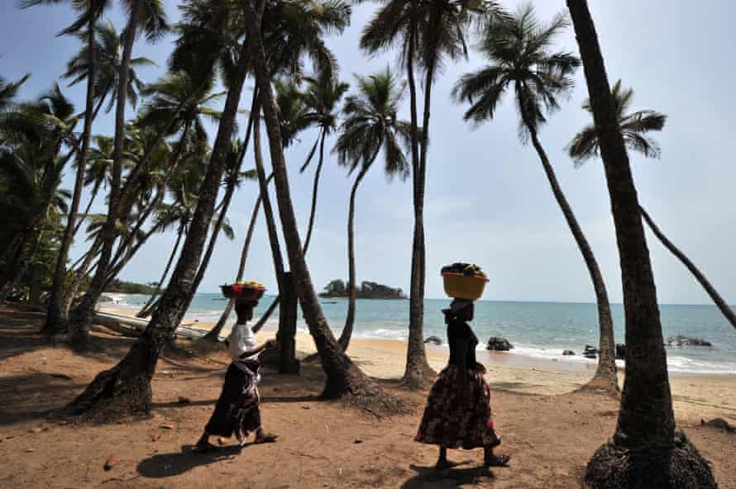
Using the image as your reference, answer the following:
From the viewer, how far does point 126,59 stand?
11.3m

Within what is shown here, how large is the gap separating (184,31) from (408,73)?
25.7ft

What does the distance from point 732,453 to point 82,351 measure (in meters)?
11.3

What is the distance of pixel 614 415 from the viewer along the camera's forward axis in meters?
6.91

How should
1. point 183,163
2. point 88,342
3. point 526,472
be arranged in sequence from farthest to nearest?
point 183,163 > point 88,342 > point 526,472

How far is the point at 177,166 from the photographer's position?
20.1 meters

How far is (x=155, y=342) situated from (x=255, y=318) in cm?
5809

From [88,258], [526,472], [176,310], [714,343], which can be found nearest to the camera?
[526,472]

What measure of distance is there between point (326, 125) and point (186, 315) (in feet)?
148

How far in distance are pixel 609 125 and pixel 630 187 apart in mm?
699

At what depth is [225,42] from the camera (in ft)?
45.6

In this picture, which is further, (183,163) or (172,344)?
(183,163)

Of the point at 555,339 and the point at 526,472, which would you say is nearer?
the point at 526,472

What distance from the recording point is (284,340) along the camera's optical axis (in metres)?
9.80

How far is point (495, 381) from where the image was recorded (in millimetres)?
13641

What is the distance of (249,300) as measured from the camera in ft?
15.0

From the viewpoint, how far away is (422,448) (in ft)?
15.8

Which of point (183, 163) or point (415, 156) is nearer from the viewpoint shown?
point (415, 156)

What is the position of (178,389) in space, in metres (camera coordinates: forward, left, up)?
(7.04, 3.20, -2.44)

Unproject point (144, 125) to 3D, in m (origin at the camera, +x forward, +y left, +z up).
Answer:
(17.75, 9.49, 5.04)

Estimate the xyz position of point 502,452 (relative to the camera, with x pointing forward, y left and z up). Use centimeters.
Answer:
(480, -154, -239)

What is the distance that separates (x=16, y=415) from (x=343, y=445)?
391cm

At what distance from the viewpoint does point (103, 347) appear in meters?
9.89
